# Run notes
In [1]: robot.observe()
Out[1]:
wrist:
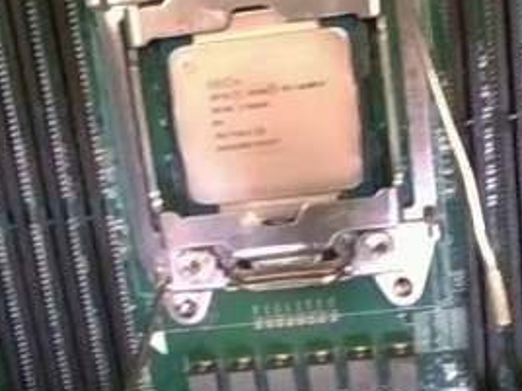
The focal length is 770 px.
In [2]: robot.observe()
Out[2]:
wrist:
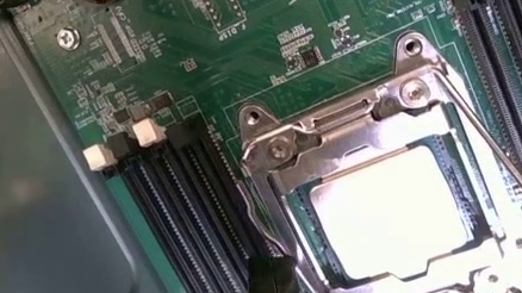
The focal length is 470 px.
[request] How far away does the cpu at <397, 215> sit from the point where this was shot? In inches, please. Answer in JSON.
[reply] {"estimate_in": 6.1}
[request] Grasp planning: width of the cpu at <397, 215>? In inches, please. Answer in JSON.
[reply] {"estimate_in": 1.7}
